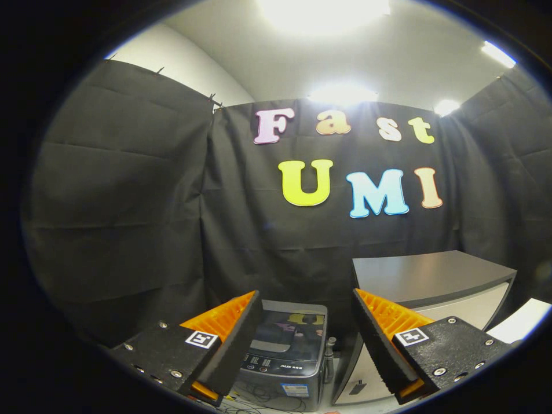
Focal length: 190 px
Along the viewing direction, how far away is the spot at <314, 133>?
112.8 cm
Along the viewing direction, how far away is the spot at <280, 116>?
117.9 cm
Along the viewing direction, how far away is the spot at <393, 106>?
104.7 cm
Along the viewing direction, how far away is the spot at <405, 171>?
93.0 cm
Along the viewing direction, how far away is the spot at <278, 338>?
42.4 cm
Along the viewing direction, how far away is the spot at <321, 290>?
94.9 cm
